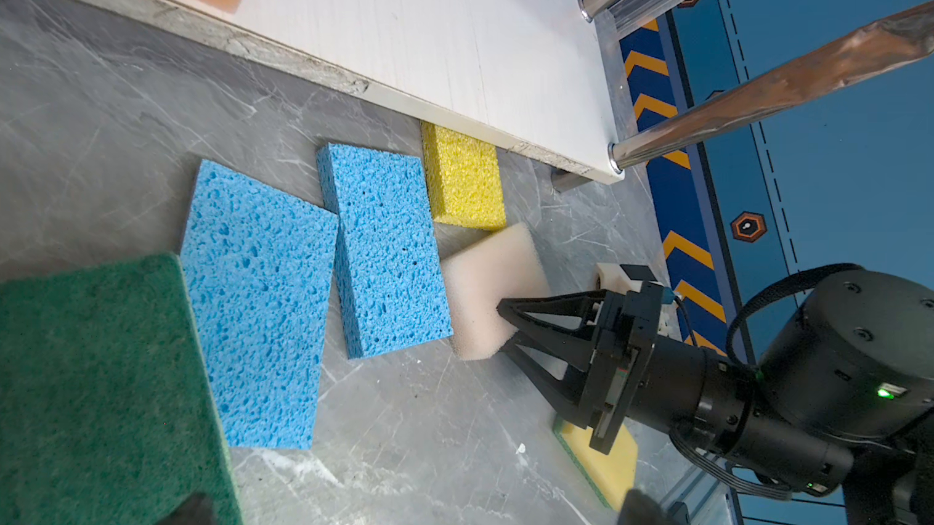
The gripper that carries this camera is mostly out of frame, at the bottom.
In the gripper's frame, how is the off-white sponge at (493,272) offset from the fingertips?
right: 6 cm, down: 5 cm, forward: 22 cm
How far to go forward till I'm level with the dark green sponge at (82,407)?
approximately 5 cm
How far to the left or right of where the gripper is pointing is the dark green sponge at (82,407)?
left: 11 cm
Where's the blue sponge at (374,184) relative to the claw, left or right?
left
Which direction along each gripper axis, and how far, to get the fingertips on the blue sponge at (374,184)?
left: 2 cm, up: 2 cm, forward: 20 cm
